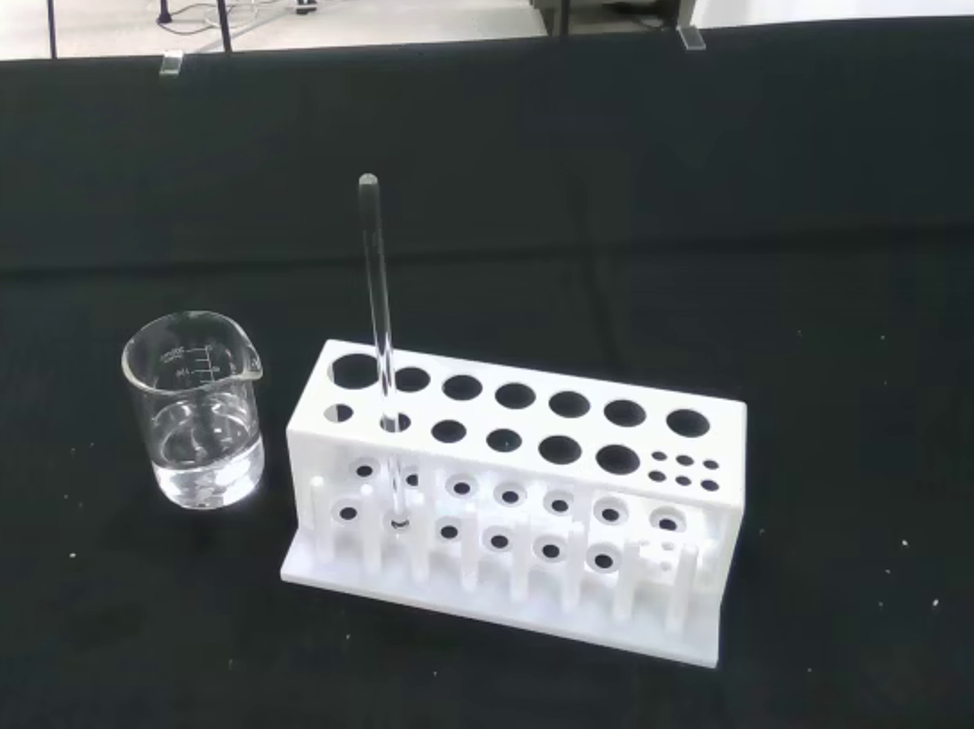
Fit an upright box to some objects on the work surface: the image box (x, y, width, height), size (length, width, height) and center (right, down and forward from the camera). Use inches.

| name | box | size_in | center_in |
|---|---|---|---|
| white test tube rack | [282, 341, 463, 325] | [8.9, 4.1, 3.6] | [0.5, 2.7, 23.0] |
| glass beaker | [122, 311, 142, 198] | [2.7, 2.6, 3.9] | [-6.4, 1.1, 24.2] |

